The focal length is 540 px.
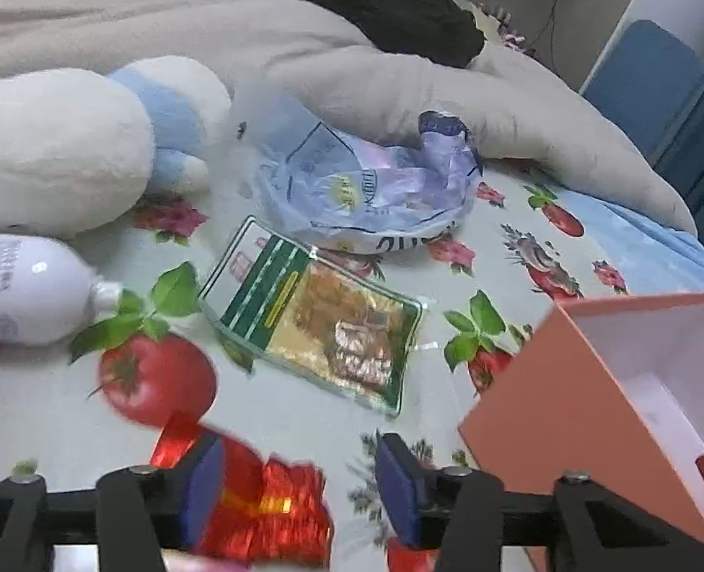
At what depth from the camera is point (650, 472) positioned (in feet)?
0.753

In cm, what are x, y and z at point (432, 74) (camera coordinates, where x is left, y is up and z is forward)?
(-10.6, 26.9, 64.7)

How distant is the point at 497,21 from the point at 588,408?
206.6cm

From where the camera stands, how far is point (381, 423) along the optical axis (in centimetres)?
33.1

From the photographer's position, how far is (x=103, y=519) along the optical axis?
0.250ft

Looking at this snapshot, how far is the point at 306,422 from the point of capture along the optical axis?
30.9 cm

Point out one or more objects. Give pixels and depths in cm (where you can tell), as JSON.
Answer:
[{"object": "grey quilt", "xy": [14, 27], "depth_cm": 38.9}, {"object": "red foil snack pack", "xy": [274, 503], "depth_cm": 24.4}, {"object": "green-and-clear snack bag", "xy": [324, 317]}, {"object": "white-and-blue plush toy", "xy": [50, 149], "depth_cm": 25.3}, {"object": "crumpled plastic bag", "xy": [361, 185], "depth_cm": 48.1}]

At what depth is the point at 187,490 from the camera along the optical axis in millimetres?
96

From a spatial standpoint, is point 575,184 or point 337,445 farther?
point 575,184

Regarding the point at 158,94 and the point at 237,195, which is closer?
the point at 158,94

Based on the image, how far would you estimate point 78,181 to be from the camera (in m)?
0.266

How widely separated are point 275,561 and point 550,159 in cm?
67.0

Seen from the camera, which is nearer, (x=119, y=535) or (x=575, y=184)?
(x=119, y=535)

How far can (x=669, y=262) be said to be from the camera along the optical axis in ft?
2.520

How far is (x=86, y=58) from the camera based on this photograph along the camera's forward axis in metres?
0.389

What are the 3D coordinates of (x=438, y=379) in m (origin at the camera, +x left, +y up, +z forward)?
(-0.062, -0.066, 0.378)

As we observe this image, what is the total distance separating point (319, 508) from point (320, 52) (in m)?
0.476

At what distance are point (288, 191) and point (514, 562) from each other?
1.057ft
